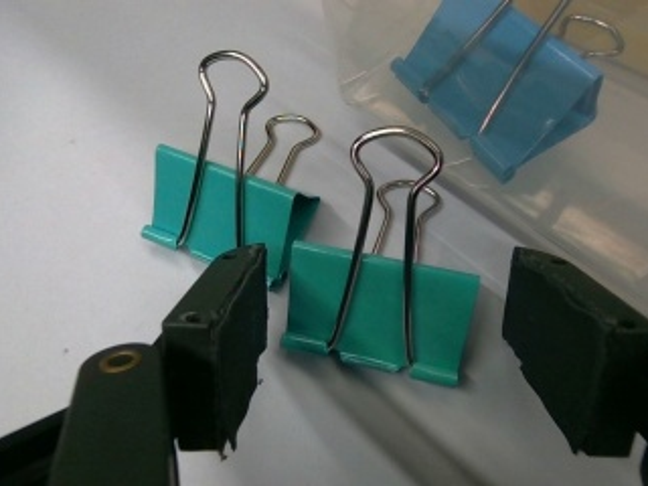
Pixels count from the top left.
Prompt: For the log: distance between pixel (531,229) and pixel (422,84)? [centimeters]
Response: About 5.0 cm.

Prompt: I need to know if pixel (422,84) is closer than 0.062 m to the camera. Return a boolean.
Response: False

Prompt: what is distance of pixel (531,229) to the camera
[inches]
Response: About 4.7 in.

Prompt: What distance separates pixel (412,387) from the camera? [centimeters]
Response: About 10.4 cm.

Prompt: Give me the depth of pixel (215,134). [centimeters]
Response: About 14.7 cm.

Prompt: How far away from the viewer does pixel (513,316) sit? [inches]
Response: About 3.4 in.

